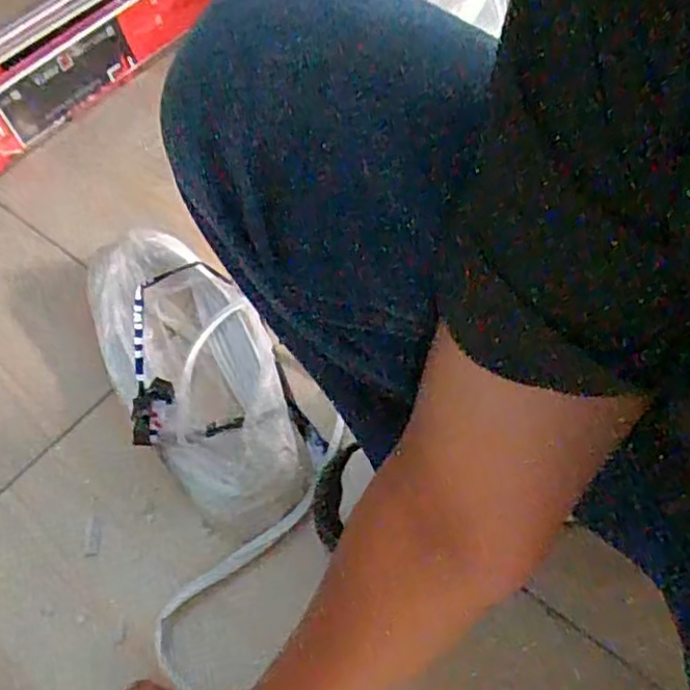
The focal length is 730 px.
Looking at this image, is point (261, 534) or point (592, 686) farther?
point (261, 534)

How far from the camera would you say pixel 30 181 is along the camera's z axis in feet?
3.145

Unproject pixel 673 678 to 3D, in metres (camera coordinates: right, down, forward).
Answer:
(0.241, 0.244, 0.535)

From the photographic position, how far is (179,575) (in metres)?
0.643

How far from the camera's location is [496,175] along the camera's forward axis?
1.133ft

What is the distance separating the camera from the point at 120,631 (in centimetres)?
62.3

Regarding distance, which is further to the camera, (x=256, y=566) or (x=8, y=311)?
(x=8, y=311)

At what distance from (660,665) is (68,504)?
1.739 ft

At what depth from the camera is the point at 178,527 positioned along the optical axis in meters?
0.677

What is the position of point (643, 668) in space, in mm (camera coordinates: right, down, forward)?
(224, 242, 546)

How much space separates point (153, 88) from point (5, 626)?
70.9cm

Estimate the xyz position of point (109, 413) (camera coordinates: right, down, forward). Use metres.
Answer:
(-0.240, 0.070, 0.745)

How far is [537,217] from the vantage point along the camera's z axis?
355 mm

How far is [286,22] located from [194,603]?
495 mm

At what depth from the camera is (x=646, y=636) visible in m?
0.548

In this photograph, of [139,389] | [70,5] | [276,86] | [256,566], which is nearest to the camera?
[276,86]

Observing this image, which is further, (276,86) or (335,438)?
(335,438)

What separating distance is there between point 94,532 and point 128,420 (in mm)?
116

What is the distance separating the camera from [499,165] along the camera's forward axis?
0.340 meters

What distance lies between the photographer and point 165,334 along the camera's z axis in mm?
781

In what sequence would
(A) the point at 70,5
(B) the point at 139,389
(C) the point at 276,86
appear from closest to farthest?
(C) the point at 276,86, (B) the point at 139,389, (A) the point at 70,5

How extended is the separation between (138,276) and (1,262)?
9.15 inches

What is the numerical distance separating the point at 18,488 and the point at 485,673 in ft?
1.522
